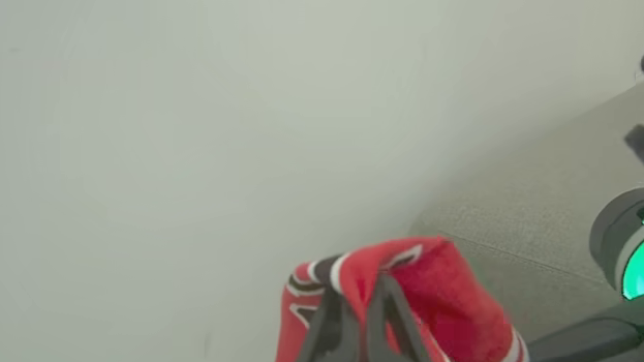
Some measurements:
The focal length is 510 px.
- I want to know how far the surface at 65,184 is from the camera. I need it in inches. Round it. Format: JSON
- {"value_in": 22}
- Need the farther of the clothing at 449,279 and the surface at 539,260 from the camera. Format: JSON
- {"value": "surface at 539,260"}
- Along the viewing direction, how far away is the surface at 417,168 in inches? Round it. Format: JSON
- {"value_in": 35}
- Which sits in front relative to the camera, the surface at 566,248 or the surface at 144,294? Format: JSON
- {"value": "surface at 566,248"}
